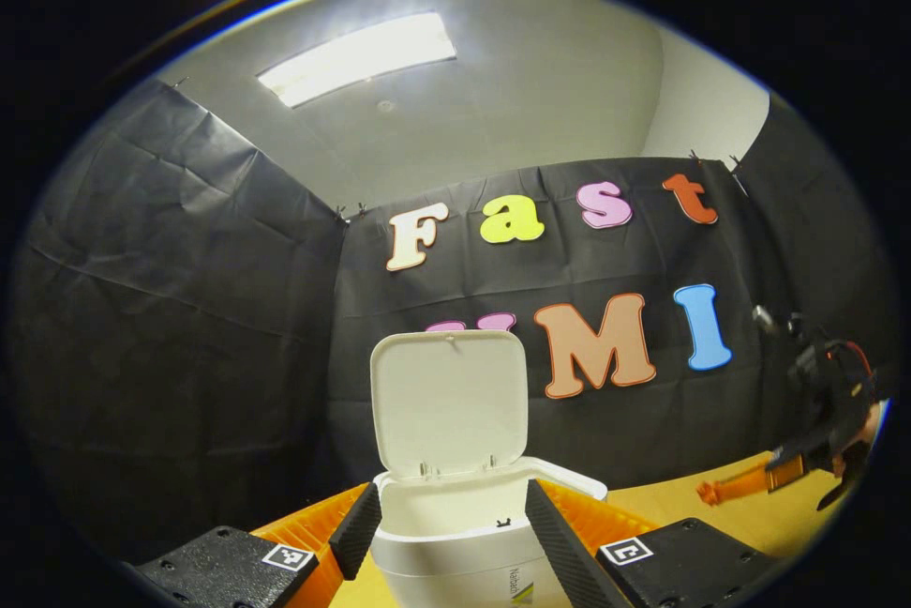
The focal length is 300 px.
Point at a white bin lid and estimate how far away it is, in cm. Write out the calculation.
Position in the image: (447, 373)
Edge pixels: (372, 407), (527, 398)
Apparent span = sqrt((527 - 372)**2 + (407 - 398)**2) = 155 px
Real span ~ 19.0 cm
Distance = focal length * real span / apparent span = 300 * 19.0 / 155 = 36.8 cm
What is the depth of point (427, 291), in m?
0.958
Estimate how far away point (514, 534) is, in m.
0.175
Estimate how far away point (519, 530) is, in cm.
17.6
